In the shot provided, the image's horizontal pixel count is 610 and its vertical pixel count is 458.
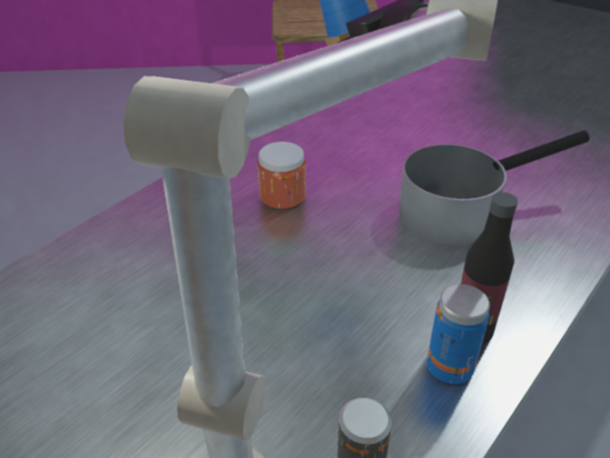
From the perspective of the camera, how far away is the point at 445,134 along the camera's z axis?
1308mm

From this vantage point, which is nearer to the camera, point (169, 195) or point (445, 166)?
point (169, 195)

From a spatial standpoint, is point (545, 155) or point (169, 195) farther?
point (545, 155)

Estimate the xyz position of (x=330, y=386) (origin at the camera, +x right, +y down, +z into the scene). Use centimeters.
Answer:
(3.4, 20.8, 80.4)

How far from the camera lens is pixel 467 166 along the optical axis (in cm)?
110.6

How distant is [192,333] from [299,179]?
23.79 inches

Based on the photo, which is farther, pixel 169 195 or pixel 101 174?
pixel 101 174

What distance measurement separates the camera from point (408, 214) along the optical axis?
1.041 m

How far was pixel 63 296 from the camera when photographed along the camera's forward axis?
36.81 inches

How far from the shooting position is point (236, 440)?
590 mm

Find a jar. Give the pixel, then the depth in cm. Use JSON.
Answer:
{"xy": [281, 174], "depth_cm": 105.4}

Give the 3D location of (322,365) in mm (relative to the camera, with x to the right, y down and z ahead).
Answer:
(24, 187, 830)

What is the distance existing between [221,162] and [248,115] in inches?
1.86

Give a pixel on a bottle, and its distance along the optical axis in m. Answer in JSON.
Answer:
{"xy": [493, 258], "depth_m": 0.765}

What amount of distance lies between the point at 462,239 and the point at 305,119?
1.663ft

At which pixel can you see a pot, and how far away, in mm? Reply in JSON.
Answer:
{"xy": [460, 182], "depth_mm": 1130}

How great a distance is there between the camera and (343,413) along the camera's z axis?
618 mm

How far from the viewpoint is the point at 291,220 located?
1.080 metres

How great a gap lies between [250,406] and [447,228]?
0.555 metres

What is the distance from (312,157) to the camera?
1240 mm
